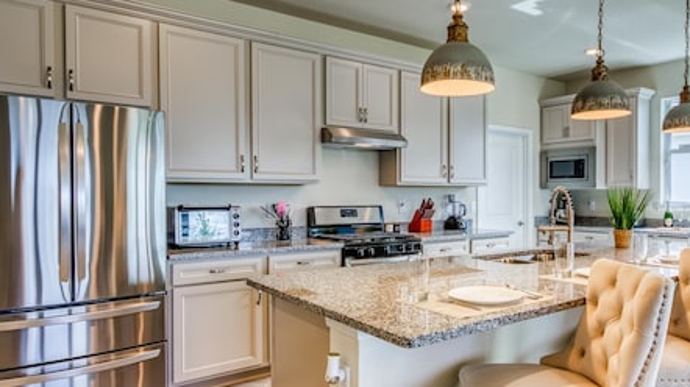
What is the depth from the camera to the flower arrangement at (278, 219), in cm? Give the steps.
Edge pixels: (278, 201), (278, 240)
Real size parallel to the image plane ~ 31.0 cm
Apparent size = 240 - 201 = 39 px
Focal length ~ 500 px
Depth = focal length * real size / apparent size = 500 * 31.0 / 39 = 397.4 cm
